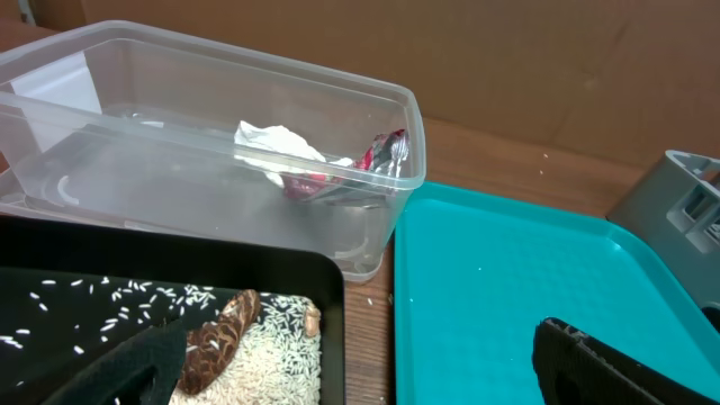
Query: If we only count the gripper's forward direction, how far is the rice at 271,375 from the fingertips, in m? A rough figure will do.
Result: Something like 0.09 m.
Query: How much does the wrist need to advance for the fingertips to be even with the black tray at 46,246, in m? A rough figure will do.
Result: 0.13 m forward.
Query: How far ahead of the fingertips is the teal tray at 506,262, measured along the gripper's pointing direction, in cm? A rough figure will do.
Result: Something like 23 cm.
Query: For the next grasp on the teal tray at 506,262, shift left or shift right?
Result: Should be right.
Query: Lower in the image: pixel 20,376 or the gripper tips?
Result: Pixel 20,376 is lower in the image.
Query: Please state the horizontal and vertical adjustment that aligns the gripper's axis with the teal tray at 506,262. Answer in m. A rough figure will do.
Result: You'd move 0.15 m right and 0.14 m down.
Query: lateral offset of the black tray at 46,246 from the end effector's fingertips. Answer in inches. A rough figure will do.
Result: From here, 8 in left.
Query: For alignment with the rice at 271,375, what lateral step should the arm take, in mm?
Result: Roughly 55 mm left.
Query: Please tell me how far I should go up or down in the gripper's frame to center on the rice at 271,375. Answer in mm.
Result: Move 123 mm down.
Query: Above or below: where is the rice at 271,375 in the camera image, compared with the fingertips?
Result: The rice at 271,375 appears below the fingertips in the camera image.
